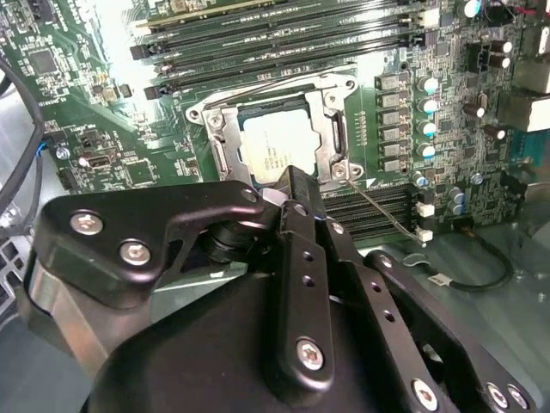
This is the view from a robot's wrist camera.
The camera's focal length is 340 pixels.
### Camera-to-cpu at (x=277, y=146) range?
~21.1 centimetres

### Less than 20 centimetres from the camera: is that where pixel (x=450, y=321) is?
yep

### Note to self: check how much farther pixel (x=449, y=365) is from the camera than pixel (x=321, y=351).
~2.7 centimetres

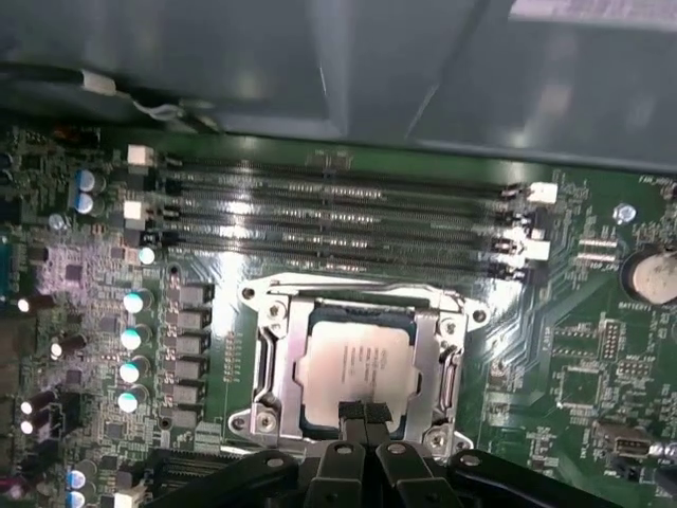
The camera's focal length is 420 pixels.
### Camera-to-pixel (x=502, y=217) range?
~16.6 centimetres

### Less than 9 centimetres from the camera: is that where the socket at (x=360, y=361) is?
nope

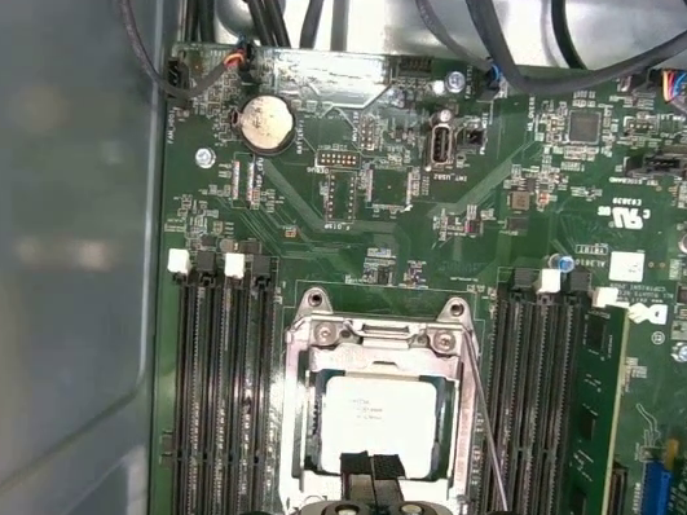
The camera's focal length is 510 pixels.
### Camera-to-motherboard socket at (x=375, y=338) range?
~20.1 centimetres

### Less than 40 centimetres from the camera: is that where pixel (x=445, y=58) is?
yep

